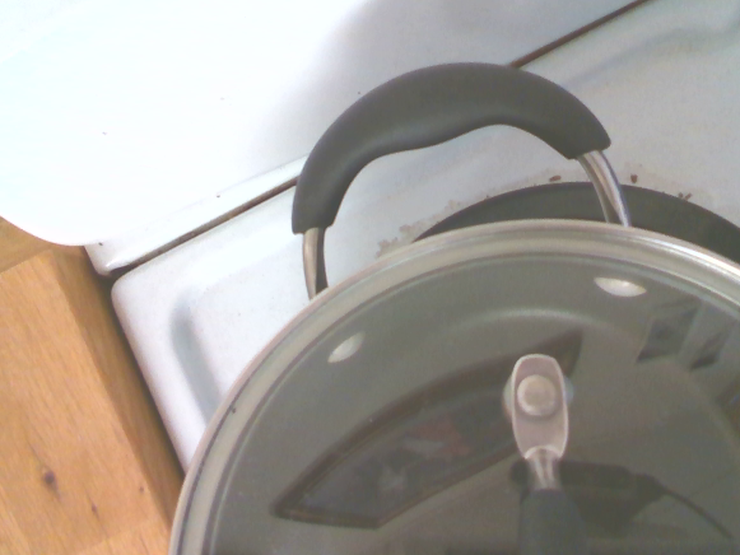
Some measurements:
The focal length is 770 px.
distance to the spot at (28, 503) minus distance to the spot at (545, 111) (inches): 4.2
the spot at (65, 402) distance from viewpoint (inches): 12.3
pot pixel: (446, 117)
